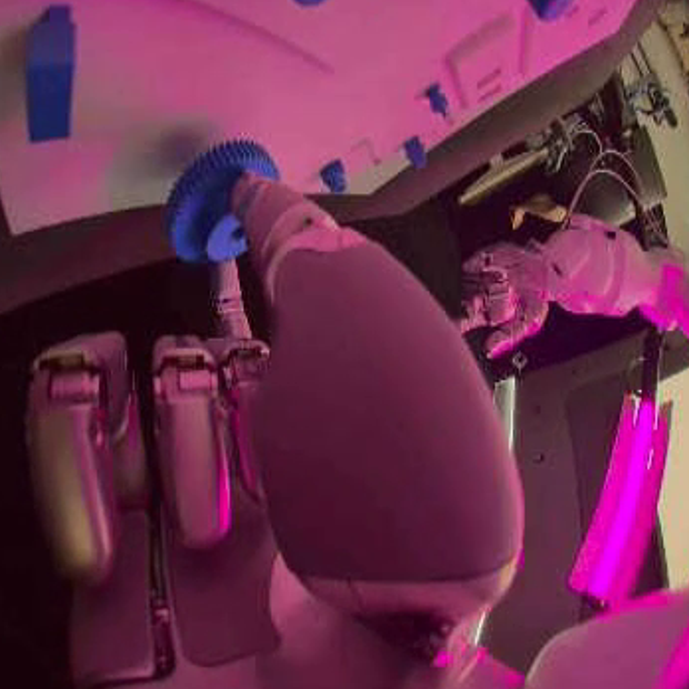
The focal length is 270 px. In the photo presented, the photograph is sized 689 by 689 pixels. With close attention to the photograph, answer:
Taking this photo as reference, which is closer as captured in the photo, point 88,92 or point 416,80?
point 88,92

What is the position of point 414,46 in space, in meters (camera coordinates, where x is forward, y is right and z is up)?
(0.111, 0.047, 0.131)

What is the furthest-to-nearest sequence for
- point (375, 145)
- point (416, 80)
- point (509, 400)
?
point (509, 400)
point (375, 145)
point (416, 80)

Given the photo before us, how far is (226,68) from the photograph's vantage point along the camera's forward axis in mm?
75

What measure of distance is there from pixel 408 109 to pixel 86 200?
0.237 meters

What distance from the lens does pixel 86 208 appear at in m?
0.090

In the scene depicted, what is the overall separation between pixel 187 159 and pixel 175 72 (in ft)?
0.187

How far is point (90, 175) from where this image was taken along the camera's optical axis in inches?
2.93

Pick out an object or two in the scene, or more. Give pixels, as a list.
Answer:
- gear (214, 198)
- block (52, 72)

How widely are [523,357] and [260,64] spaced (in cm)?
308.8

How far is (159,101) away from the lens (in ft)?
0.228

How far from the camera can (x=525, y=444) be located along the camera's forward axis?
188.9 cm

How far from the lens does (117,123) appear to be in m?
0.064

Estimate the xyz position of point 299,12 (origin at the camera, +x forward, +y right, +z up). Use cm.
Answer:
(6.5, -1.1, 9.5)

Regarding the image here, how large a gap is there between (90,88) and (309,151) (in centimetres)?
15.6

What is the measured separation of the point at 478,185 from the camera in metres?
1.386

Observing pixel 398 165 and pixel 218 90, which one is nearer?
pixel 218 90

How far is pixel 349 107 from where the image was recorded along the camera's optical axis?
0.490ft
